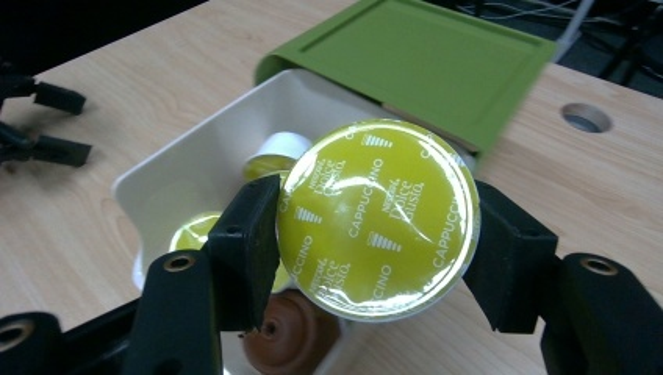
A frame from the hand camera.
Distance between the green lid at pixel column 422, row 64 and the spot at pixel column 91, row 94 please
Give it in centimeters.
approximately 39.0 centimetres
What is the direct line distance between the spot at pixel column 405, row 300 and the white box at pixel column 188, row 166, in centimeters?
approximately 16.1 centimetres
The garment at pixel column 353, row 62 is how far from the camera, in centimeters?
No garment in view, so I can't say.
Where along the depth axis is the spot at pixel column 183, row 130, counting from the camera, in centimeters?
approximately 35.6 centimetres
